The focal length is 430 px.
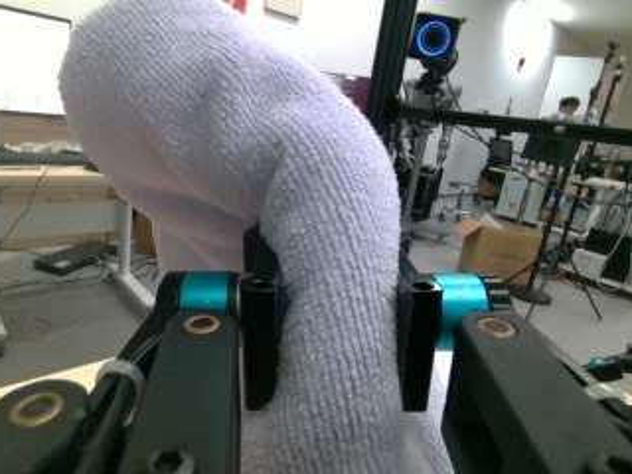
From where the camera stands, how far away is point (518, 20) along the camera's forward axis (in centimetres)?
471.5

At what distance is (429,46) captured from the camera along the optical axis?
1.28m

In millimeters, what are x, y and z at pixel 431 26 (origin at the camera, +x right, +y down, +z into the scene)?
(328, -603, 1255)

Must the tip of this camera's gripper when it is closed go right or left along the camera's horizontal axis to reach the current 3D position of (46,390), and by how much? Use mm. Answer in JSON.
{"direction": "left", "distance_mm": 36}

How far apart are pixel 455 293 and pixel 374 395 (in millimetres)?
25

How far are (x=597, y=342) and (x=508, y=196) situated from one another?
204.9 centimetres

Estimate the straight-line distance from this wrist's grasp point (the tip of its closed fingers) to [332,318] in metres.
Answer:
0.04

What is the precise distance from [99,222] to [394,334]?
2086mm

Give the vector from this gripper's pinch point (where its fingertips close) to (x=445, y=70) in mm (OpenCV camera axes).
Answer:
(391, -517, 1228)

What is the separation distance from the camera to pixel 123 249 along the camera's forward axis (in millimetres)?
1985

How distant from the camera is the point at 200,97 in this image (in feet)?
0.30

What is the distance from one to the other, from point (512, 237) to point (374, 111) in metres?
1.80

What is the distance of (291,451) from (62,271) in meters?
2.32

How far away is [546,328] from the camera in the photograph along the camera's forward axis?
2.36m

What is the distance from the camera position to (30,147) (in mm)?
1578

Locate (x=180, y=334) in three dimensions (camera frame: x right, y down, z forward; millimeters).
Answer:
(-22, 16, 67)

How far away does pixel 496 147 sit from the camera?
4.55m

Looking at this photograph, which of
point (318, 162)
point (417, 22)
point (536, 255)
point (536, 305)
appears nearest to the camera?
point (318, 162)

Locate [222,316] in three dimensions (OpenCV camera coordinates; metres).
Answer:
(-0.016, 0.014, 0.072)

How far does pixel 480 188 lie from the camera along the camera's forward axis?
477.1cm

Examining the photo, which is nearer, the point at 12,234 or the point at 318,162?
the point at 318,162

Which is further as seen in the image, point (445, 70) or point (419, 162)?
point (419, 162)

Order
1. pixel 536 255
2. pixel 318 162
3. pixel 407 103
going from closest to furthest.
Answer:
pixel 318 162
pixel 407 103
pixel 536 255

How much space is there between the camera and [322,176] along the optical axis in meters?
0.09

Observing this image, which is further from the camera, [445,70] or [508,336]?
[445,70]

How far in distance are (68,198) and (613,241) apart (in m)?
3.45

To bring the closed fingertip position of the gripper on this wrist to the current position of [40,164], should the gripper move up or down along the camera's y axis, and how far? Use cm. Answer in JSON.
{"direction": "up", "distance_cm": 26.3}
